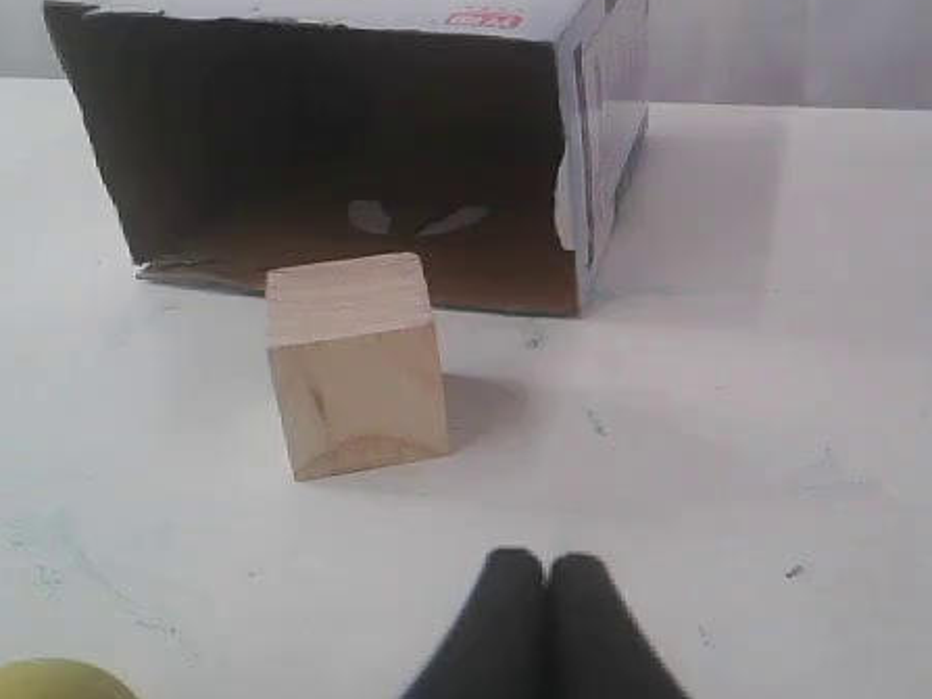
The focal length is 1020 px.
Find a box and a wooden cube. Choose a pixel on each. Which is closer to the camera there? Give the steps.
Box: pixel (309, 88), depth ≈ 62.5 cm
Wooden cube: pixel (355, 368), depth ≈ 37.5 cm
Compare the depths: 37.5 < 62.5
Closer to the camera: wooden cube
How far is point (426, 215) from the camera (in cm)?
57.9
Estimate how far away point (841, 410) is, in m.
0.418
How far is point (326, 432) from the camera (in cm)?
38.7
